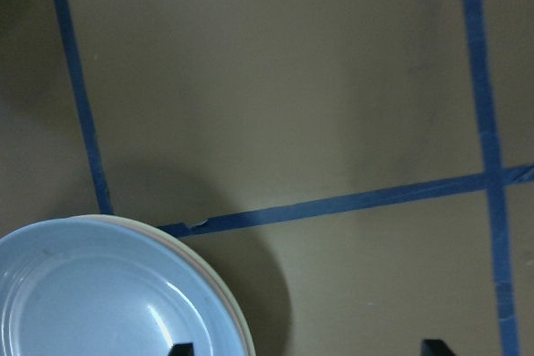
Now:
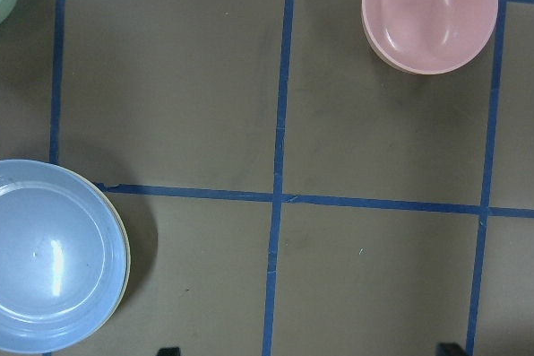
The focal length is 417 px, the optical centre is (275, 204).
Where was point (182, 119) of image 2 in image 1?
[284, 81]
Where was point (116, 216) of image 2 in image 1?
[214, 277]
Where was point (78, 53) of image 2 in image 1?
[94, 22]
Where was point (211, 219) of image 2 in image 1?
[374, 244]
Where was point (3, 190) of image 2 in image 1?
[42, 270]
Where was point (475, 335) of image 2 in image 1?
out of view
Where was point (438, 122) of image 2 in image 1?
out of view
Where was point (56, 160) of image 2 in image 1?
[109, 204]
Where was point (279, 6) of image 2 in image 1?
out of view
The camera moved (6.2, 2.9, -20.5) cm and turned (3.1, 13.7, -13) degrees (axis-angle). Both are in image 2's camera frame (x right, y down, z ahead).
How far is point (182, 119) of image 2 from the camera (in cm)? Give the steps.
Match in image 1: (284, 81)
Lens distortion: small
With the camera's turn undone = (284, 81) rotated by (-3.1, -13.7, 13) degrees = (210, 97)
Disparity in x = 210 - 182 = 28 px
Pixels from centre = 210 - 275 = -65 px
Depth = (focal length × move right - pixels from centre × move ahead) / disparity = (417 × 6.2 - (-65) × (-20.5)) / 28 = (2585.4 - 1332.5) / 28 = 1252.9 / 28 = 44.7 cm
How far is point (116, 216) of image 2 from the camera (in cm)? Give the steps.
Match in image 1: (214, 277)
Lens distortion: small
With the camera's turn undone = (214, 277) rotated by (-3.1, -13.7, 13) degrees = (87, 278)
Disparity in y = 278 - 216 = 62 px
Pixels from centre = 278 - 204 = 74 px
Depth = (focal length × move down - pixels from centre × move ahead) / disparity = (417 × 2.9 - 74 × (-20.5)) / 62 = (1209.3 - (-1517)) / 62 = 2726.3 / 62 = 44.0 cm
